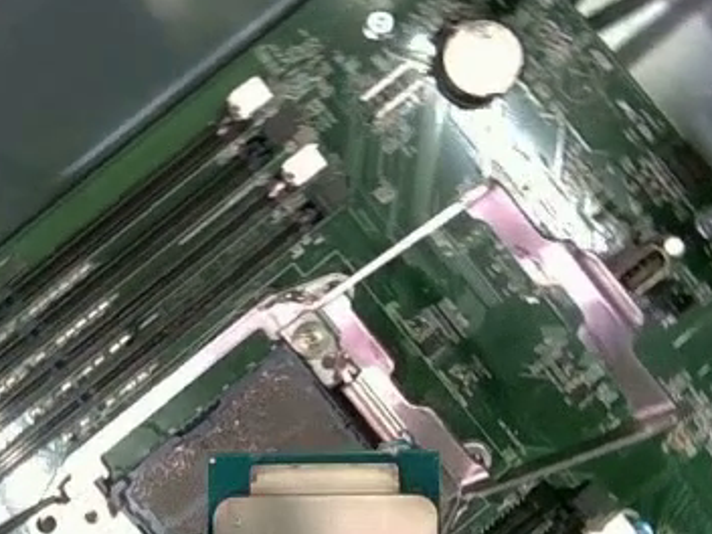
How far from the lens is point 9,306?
0.193m

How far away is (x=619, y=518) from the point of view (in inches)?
7.74

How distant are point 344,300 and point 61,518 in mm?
91

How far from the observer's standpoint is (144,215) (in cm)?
20.0

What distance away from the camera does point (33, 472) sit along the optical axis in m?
0.197

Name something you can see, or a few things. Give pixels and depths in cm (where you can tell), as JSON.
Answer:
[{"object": "dark socket", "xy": [243, 431], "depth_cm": 20.1}, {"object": "metal load plate", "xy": [569, 306]}]

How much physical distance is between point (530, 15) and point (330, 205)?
77 millimetres

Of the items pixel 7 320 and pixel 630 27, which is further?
pixel 630 27

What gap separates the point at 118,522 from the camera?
198 millimetres

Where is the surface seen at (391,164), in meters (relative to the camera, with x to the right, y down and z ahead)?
(0.009, -0.027, 0.209)

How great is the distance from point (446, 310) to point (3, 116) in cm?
12.0

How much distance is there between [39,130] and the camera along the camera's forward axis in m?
0.155

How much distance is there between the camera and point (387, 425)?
201mm

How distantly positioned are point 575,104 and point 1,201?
14.6cm

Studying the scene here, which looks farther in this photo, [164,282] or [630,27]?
[630,27]

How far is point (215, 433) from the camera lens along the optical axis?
0.656 feet

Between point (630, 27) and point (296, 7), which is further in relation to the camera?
point (630, 27)

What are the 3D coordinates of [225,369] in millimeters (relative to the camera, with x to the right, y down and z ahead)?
(-33, 26, 202)
